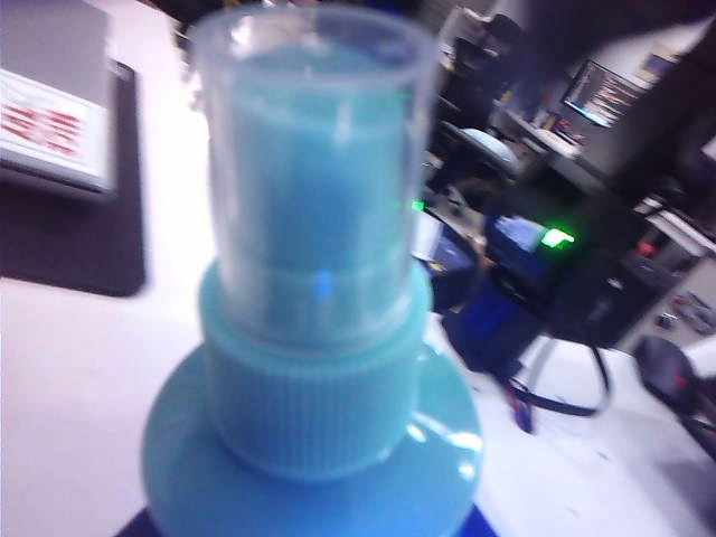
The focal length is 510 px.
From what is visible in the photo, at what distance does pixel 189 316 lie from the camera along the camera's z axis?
254mm

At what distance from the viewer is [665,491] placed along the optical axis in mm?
373

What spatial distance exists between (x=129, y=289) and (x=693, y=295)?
8.817 ft

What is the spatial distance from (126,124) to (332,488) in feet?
1.22

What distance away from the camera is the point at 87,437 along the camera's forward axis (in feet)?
0.59

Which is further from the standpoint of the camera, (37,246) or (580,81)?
(580,81)

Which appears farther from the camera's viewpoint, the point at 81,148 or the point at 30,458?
the point at 81,148

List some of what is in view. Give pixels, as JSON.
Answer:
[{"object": "tiny clear transparent plastic cap", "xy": [313, 168]}]

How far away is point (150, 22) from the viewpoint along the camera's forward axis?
1.987 feet

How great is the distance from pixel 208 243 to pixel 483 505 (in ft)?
0.70

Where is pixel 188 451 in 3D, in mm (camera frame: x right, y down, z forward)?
(-25, 26, 73)

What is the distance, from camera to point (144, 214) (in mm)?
299

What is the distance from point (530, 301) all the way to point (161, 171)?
0.26 m

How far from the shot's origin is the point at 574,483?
320mm

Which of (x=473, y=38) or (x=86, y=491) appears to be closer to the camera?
(x=86, y=491)

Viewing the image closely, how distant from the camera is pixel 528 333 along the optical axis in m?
0.35

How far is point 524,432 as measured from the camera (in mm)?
336

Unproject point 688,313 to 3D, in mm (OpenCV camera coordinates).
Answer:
(1441, 197, 2291)
